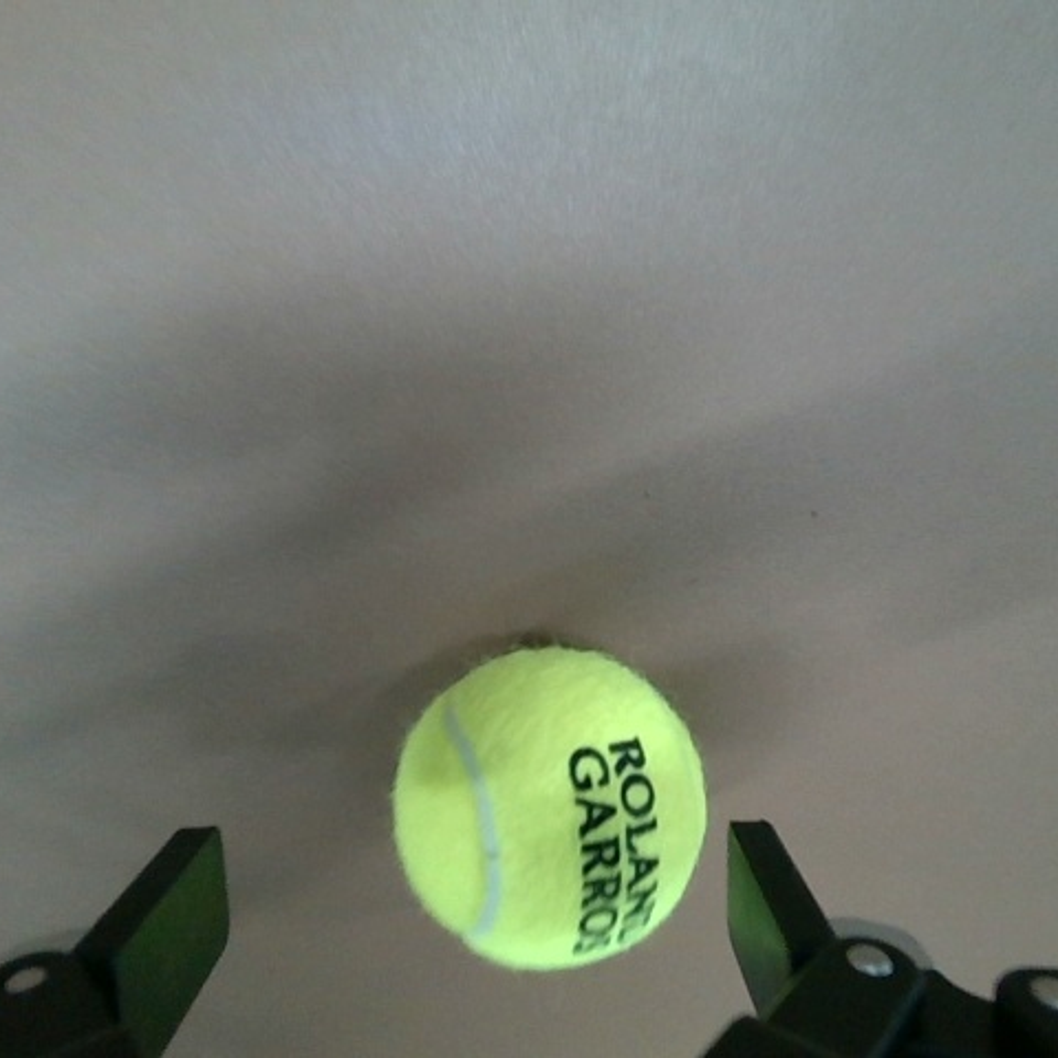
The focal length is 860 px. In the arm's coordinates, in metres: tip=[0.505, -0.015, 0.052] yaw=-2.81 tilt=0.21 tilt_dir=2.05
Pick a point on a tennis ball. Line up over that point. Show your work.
Tennis ball: at (552, 781)
Where the gripper would land: (479, 824)
Gap right in the image ≈ 0.015 m
Gap up in the image ≈ 0.007 m
Image right, in the arm's axes = (cos(yaw), sin(yaw)) = (cos(-2.81), sin(-2.81)) = (-0.946, -0.326)
Image up, in the arm's axes = (-sin(yaw), cos(yaw)) = (0.326, -0.946)
Move = gap right × image right + gap up × image up = 0.015 × (-0.946, -0.326) + 0.007 × (0.326, -0.946) = (-0.012, -0.012) m
Goal = tip + move = (0.505, -0.015) + (-0.012, -0.012) = (0.493, -0.027) m
Length of the move = √((-0.012)² + (-0.012)²) = 0.017 m
Lined up to begin with (within 0.02 m)? 0.017 < 0.02, so yes
